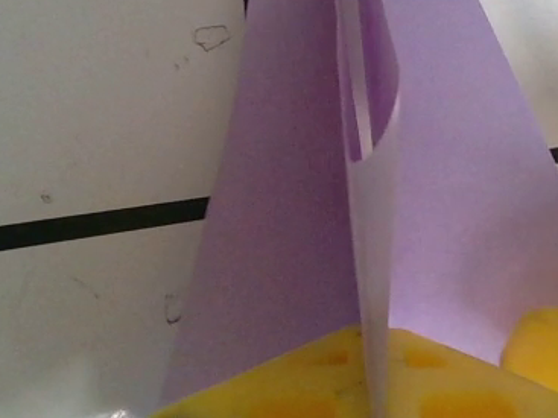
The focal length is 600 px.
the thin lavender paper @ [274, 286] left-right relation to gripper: Left.
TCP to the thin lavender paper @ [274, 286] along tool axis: 0.020 metres.
